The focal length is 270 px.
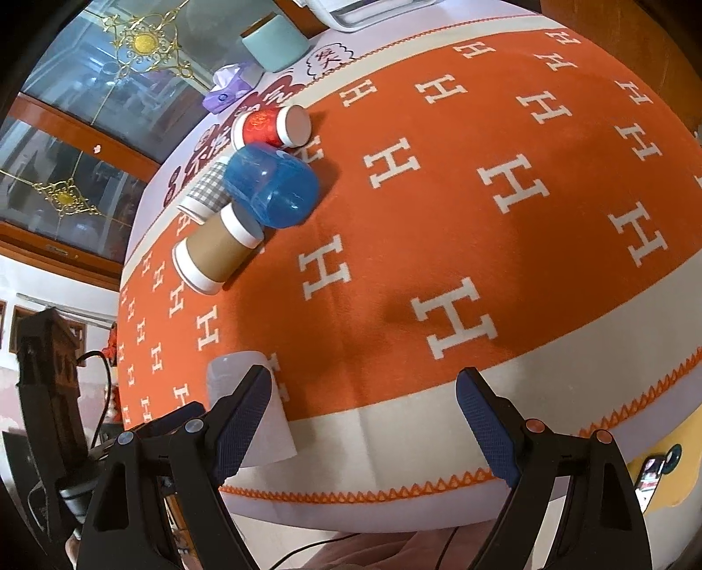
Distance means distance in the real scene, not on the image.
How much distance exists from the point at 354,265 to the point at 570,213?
180mm

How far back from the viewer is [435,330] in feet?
0.59

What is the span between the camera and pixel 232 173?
0.763ft

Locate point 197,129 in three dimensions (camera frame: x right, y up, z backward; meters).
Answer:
(-0.458, 0.477, -0.529)

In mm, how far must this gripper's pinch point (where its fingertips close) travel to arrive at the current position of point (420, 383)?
64

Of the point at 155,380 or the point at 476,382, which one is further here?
the point at 155,380

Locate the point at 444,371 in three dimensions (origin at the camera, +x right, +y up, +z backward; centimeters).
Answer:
(5.5, -4.7, -17.1)

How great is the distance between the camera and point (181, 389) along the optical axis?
297 millimetres

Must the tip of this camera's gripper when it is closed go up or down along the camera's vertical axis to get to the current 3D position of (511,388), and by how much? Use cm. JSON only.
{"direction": "down", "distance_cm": 2.0}

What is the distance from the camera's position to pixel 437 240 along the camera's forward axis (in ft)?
0.63

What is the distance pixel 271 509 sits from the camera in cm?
20.4

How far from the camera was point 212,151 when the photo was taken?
41.6 centimetres

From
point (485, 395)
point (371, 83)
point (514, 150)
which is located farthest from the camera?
point (371, 83)

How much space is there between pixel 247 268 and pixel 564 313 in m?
0.29

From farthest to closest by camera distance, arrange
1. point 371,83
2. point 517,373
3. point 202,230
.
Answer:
point 371,83 → point 202,230 → point 517,373

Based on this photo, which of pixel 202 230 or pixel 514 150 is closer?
pixel 514 150

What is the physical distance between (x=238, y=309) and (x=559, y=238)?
0.30 metres

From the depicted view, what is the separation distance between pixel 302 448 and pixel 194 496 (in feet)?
0.58

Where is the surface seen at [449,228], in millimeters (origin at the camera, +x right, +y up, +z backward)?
(65, 54, -189)

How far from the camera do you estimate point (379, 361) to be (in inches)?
7.57

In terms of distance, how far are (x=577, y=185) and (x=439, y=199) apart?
0.12 m

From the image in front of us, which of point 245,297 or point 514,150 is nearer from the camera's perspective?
point 514,150

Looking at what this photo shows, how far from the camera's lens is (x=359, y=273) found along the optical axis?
0.701 feet

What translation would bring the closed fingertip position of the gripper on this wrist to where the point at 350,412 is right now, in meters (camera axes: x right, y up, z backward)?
(-0.010, -0.049, -0.064)

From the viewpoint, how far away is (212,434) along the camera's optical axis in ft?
0.23

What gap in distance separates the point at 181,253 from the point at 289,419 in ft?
0.65

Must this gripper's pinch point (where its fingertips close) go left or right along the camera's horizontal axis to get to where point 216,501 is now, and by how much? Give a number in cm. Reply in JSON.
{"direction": "left", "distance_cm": 3.7}
